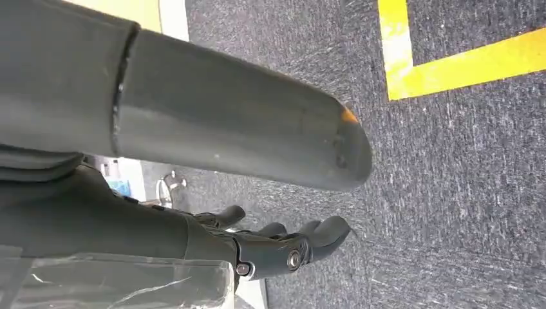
Prompt: What depth does the camera see the spot at column 391, row 163 at in m? Number only.
Response: 0.567

Prompt: What's the range from the camera to the spot at column 343, row 276 in m? Number only.
Response: 0.695

Prompt: The spot at column 458, row 67 and the spot at column 353, row 46: which one is nearer to the camera?
Response: spot at column 458, row 67

Prompt: which is deeper the spot at column 431, row 147 or the spot at column 327, row 293
Response: spot at column 327, row 293

Prompt: What is the distance between the camera and the spot at column 482, row 100 in m? Number only.
Response: 0.439

